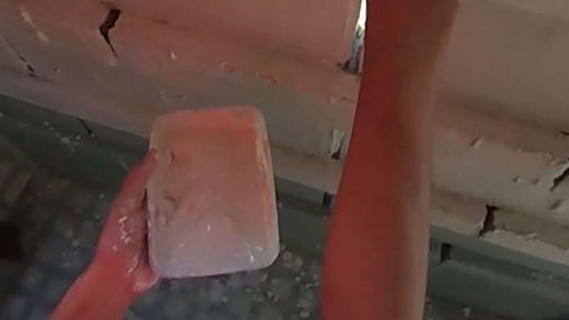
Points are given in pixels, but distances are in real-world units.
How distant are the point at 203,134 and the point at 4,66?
2.108 ft

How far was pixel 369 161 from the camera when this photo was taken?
30.3 cm

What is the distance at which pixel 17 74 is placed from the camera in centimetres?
91.3

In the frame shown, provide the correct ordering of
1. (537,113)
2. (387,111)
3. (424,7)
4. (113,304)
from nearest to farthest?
(424,7) → (387,111) → (113,304) → (537,113)

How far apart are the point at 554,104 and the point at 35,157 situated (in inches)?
61.51

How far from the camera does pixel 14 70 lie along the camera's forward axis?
2.935 ft

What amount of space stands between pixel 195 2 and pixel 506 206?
23.44 inches

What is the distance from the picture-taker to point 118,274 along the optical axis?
0.392 metres

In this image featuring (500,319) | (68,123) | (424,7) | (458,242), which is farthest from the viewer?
(500,319)

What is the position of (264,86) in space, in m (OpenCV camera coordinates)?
(-0.026, -0.096, 0.593)

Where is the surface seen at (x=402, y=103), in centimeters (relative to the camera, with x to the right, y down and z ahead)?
(7.3, -3.5, 28.0)

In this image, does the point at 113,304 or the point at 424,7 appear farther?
the point at 113,304

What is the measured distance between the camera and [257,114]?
0.466m

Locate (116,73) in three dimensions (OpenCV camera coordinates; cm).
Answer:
(-28.1, -14.6, 76.3)

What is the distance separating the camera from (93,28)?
23.94 inches

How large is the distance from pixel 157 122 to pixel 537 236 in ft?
2.150

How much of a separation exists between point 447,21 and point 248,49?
338 mm

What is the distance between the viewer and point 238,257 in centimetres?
41.9

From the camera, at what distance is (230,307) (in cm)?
148.6

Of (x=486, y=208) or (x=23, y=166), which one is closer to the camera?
(x=486, y=208)

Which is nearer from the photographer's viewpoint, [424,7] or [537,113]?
[424,7]

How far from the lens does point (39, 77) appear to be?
2.912ft

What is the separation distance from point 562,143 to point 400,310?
0.357m
